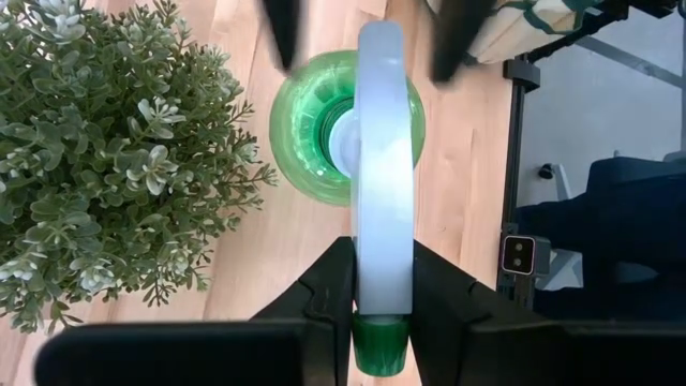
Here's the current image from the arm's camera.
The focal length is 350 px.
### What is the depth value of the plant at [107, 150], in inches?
Its depth is about 5.8 inches.

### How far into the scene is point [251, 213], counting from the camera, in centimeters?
About 35.2 centimeters.

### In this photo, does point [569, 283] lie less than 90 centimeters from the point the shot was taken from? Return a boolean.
False

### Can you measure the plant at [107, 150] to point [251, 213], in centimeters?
It comes to 20.9 centimeters.

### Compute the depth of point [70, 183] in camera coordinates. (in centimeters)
Close to 15.2 centimeters.

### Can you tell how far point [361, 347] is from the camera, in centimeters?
About 8.9 centimeters from the camera.

